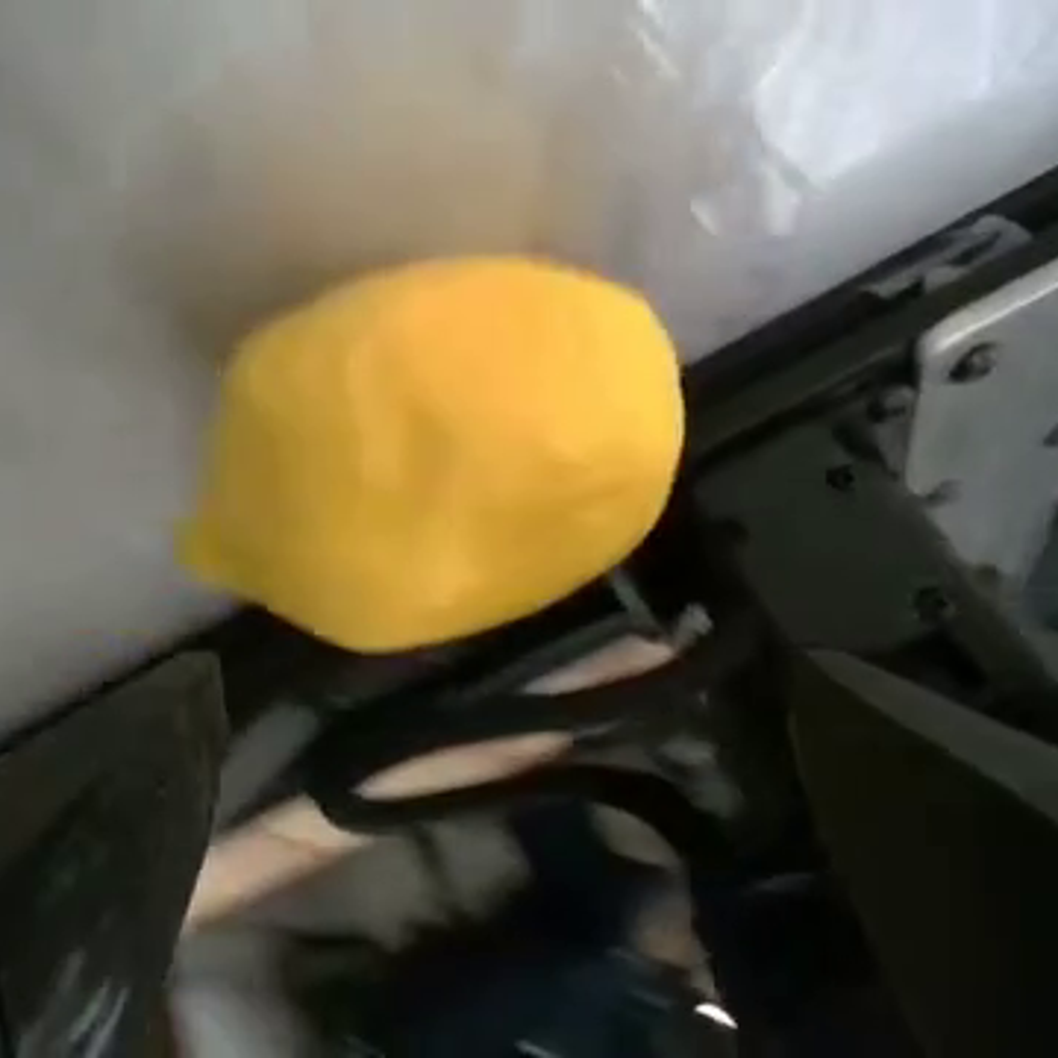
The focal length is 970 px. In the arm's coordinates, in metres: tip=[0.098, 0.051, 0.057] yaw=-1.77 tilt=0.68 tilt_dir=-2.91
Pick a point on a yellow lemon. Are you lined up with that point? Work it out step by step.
Yellow lemon: at (439, 442)
Spot straight below the gripper: (439, 533)
Gap right in the picture: about 0.002 m
Gap up in the picture: about 0.010 m
Picture right, in the arm's axes = (cos(yaw), sin(yaw)) = (cos(-1.77), sin(-1.77)) = (-0.198, -0.980)
Picture up, in the arm's axes = (-sin(yaw), cos(yaw)) = (0.980, -0.198)
Move = gap right * picture right + gap up * picture up = 0.002 * (-0.198, -0.980) + 0.010 * (0.980, -0.198) = (0.009, -0.004) m
Goal = tip + move = (0.098, 0.051) + (0.009, -0.004) = (0.107, 0.047) m
Distance to move = sqrt(0.009^2 + (-0.004)^2) = 0.010 m
Lined up (within 0.02 m)? 0.010 < 0.02, so yes
